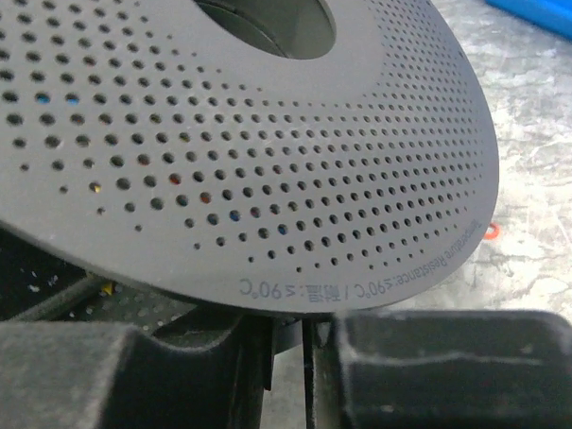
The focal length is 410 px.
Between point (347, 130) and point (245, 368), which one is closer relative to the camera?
point (245, 368)

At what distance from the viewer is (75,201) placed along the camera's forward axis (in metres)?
0.07

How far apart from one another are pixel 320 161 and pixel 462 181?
52 mm

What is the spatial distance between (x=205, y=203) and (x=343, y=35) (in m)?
0.08

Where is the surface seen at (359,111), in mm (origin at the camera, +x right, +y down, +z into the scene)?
(20, -28, 112)

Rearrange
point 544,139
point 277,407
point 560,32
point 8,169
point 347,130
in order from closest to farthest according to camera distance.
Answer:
point 8,169
point 347,130
point 277,407
point 544,139
point 560,32

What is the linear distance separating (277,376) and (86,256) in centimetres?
12.2

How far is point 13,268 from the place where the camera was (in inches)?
4.32

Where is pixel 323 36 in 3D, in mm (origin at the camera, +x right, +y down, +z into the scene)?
(12, -56, 128)

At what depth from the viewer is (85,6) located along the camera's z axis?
7.7 centimetres

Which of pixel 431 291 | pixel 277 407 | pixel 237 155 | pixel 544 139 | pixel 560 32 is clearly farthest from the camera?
pixel 560 32

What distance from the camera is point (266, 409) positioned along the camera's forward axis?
0.534 feet

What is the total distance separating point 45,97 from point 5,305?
0.209 ft

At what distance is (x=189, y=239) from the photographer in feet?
0.24

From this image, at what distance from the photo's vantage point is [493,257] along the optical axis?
0.654 ft

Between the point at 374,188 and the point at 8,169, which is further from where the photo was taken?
the point at 374,188

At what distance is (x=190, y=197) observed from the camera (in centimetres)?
7.5

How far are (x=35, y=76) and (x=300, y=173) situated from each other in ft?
0.17

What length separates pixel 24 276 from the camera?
110mm

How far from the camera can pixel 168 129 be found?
0.255ft

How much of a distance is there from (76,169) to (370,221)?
2.50 inches

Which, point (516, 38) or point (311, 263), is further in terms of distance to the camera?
point (516, 38)

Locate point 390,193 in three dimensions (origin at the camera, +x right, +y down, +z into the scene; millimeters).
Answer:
(28, -6, 108)
